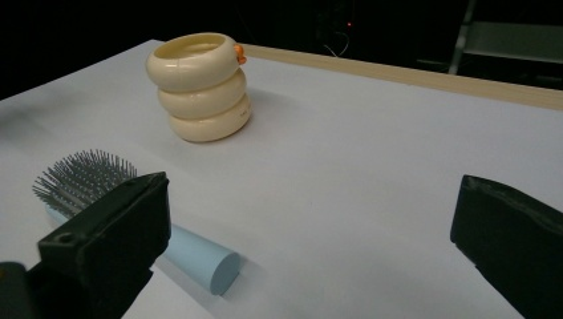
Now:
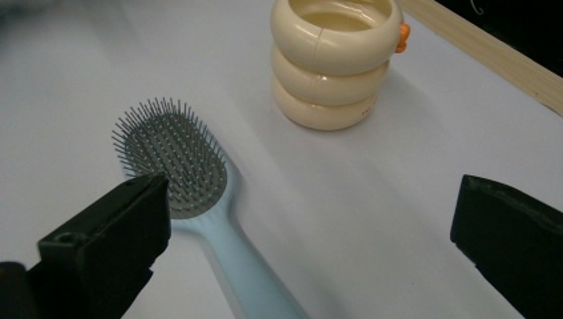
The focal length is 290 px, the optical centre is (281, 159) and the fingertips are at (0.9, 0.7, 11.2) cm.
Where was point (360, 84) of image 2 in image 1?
[227, 90]
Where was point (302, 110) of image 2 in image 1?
[194, 128]
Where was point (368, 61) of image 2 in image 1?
[222, 70]
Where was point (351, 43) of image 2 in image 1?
[201, 61]
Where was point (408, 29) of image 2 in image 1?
[241, 48]
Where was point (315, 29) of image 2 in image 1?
[173, 62]
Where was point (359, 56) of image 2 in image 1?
[211, 68]
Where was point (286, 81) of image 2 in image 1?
[173, 110]
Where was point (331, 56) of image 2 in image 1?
[192, 75]
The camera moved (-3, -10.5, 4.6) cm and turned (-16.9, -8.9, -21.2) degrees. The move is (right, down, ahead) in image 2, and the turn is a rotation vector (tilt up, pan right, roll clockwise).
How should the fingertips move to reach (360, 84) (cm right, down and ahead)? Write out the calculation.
Match in image 1: (227, 90)
Lens distortion: small
Corrected for the turn = (227, 90) rotated by (16.9, 8.9, 21.2) degrees = (317, -16)
Parallax in y = -16 - 84 = -100 px
Pixels from centre = -16 - 159 = -175 px
Depth = (focal length * move down - pixels from centre * move ahead) / parallax = (290 * (-10.5) - (-175) * 4.6) / (-100) = (-3045 - (-805)) / (-100) = -2240 / (-100) = 22.4 cm
Right of the camera = (x - centre x) * depth / focal length = (360 - 281) * 22.4 / 290 = 6.1 cm
Down from the camera = (y - centre y) * depth / focal length = (84 - 159) * 22.4 / 290 = -5.8 cm
From the fingertips = (right, down, depth) - fingertips = (6.1, -5.8, 22.4) - (0.9, 0.7, 11.2) = (5.2, -6.5, 11.2) cm
Would the fingertips close on that exact spot? no
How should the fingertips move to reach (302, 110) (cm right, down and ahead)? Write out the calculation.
Match in image 1: (194, 128)
Lens distortion: small
Corrected for the turn = (194, 128) rotated by (16.9, 8.9, 21.2) degrees = (269, 16)
Parallax in y = 16 - 110 = -94 px
Pixels from centre = 16 - 159 = -143 px
Depth = (focal length * move down - pixels from centre * move ahead) / parallax = (290 * (-10.5) - (-143) * 4.6) / (-94) = (-3045 - (-657.8)) / (-94) = -2387.2 / (-94) = 25.4 cm
Right of the camera = (x - centre x) * depth / focal length = (302 - 281) * 25.4 / 290 = 1.8 cm
Down from the camera = (y - centre y) * depth / focal length = (110 - 159) * 25.4 / 290 = -4.3 cm
From the fingertips = (right, down, depth) - fingertips = (1.8, -4.3, 25.4) - (0.9, 0.7, 11.2) = (0.9, -5.0, 14.2) cm
Would the fingertips close on that exact spot? no
